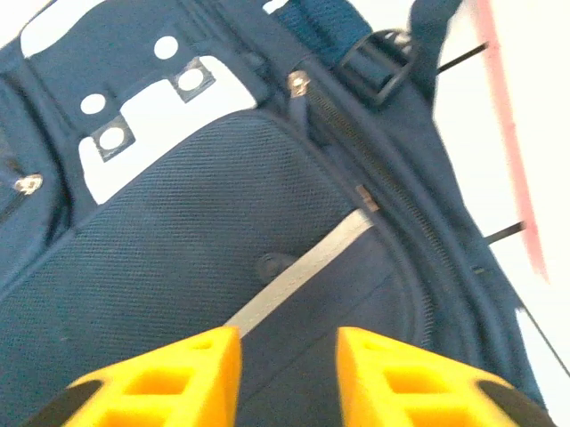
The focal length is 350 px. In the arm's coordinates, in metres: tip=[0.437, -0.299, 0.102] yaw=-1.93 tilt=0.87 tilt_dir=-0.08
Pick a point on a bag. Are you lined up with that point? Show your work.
Bag: at (305, 215)
Where the gripper would land if lowered straight down: (327, 346)
Gap right in the image ~ -0.007 m
Gap up in the image ~ 0.055 m
Image right, in the arm's axes = (cos(yaw), sin(yaw)) = (cos(-1.93), sin(-1.93)) = (-0.352, -0.936)
Image up, in the arm's axes = (-sin(yaw), cos(yaw)) = (0.936, -0.352)
Move = gap right * image right + gap up * image up = -0.007 * (-0.352, -0.936) + 0.055 * (0.936, -0.352) = (0.054, -0.013) m
Target = tip + move = (0.437, -0.299) + (0.054, -0.013) = (0.491, -0.312) m
Distance to move = sqrt(0.054**2 + (-0.013)**2) = 0.056 m
Lined up (within 0.02 m)? 0.056 >= 0.02, so no
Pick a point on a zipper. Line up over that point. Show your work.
Zipper: at (313, 98)
Where the gripper would land if lowered straight down: (327, 346)
Gap right in the image ~ -0.001 m
Gap up in the image ~ 0.120 m
Image right, in the arm's axes = (cos(yaw), sin(yaw)) = (cos(-1.93), sin(-1.93)) = (-0.352, -0.936)
Image up, in the arm's axes = (-sin(yaw), cos(yaw)) = (0.936, -0.352)
Move = gap right * image right + gap up * image up = -0.001 * (-0.352, -0.936) + 0.120 * (0.936, -0.352) = (0.113, -0.041) m
Target = tip + move = (0.437, -0.299) + (0.113, -0.041) = (0.550, -0.340) m
Distance to move = sqrt(0.113**2 + (-0.041)**2) = 0.120 m
Already lined up (within 0.02 m)? 0.120 >= 0.02, so no
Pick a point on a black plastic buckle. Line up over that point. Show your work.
Black plastic buckle: at (377, 66)
Where the gripper would land if lowered straight down: (327, 346)
Gap right in the image ~ 0.031 m
Gap up in the image ~ 0.133 m
Image right, in the arm's axes = (cos(yaw), sin(yaw)) = (cos(-1.93), sin(-1.93)) = (-0.352, -0.936)
Image up, in the arm's axes = (-sin(yaw), cos(yaw)) = (0.936, -0.352)
Move = gap right * image right + gap up * image up = 0.031 * (-0.352, -0.936) + 0.133 * (0.936, -0.352) = (0.114, -0.076) m
Target = tip + move = (0.437, -0.299) + (0.114, -0.076) = (0.551, -0.375) m
Distance to move = sqrt(0.114**2 + (-0.076)**2) = 0.137 m
Already lined up (within 0.02 m)? 0.137 >= 0.02, so no
